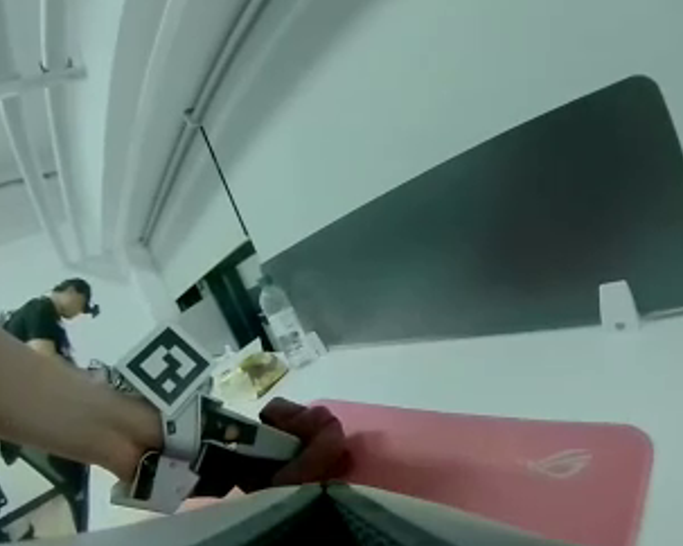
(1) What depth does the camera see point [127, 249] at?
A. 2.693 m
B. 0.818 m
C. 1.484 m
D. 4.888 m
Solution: A. 2.693 m
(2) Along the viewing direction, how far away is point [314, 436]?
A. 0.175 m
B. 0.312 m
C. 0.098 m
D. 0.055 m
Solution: B. 0.312 m
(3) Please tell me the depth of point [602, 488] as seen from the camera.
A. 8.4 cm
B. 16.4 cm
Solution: B. 16.4 cm
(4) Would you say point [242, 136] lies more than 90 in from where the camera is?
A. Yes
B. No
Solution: B. No
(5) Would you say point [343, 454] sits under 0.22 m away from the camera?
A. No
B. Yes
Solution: A. No
